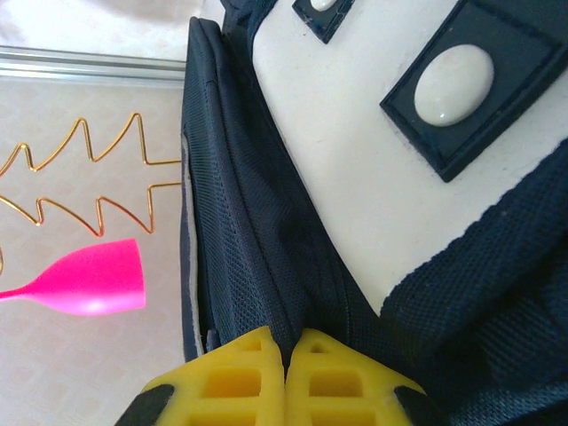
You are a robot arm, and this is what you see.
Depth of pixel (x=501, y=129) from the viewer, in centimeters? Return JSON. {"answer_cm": 7}
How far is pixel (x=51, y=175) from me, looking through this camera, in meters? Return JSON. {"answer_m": 0.55}
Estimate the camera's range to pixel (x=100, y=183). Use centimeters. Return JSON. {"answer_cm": 58}
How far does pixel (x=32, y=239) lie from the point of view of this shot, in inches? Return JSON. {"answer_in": 20}
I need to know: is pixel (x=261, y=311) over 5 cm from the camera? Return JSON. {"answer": true}
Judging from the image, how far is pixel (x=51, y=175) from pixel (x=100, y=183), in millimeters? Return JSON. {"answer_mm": 71}
